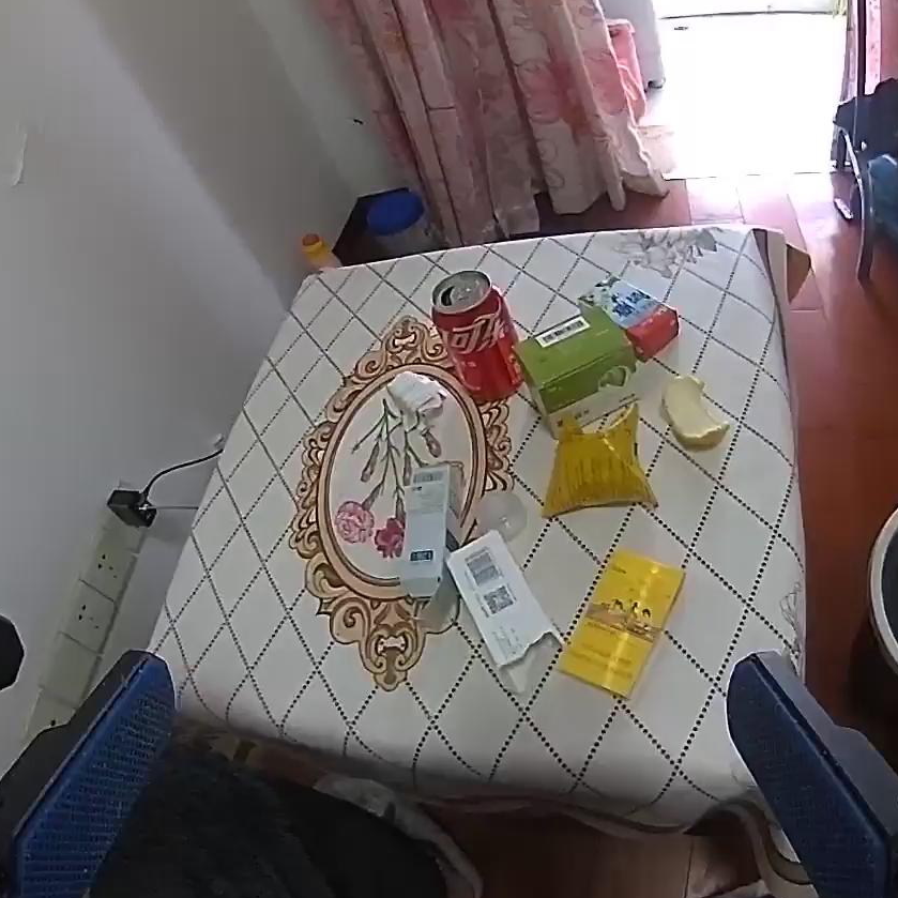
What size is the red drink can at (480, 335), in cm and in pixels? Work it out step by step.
Real size ~ 12.0 cm
Endpoints: (452, 276), (509, 394)
Size in the image = sqrt((509 - 452)**2 + (394 - 276)**2) = 131 px
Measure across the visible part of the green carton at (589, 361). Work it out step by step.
Real size ~ 9.0 cm
Endpoints: (530, 391), (628, 342)
Size in the image = sqrt((628 - 530)**2 + (391 - 342)**2) = 110 px
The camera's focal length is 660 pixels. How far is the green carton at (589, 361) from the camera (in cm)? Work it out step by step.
Distance = focal length * real size / size in the image = 660 * 9.0 / 110 = 54.0 cm
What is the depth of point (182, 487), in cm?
103.3
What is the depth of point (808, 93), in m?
1.544
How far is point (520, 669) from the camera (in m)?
0.458
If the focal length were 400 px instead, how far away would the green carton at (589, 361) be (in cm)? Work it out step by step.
Distance = focal length * real size / size in the image = 400 * 9.0 / 110 = 32.7 cm
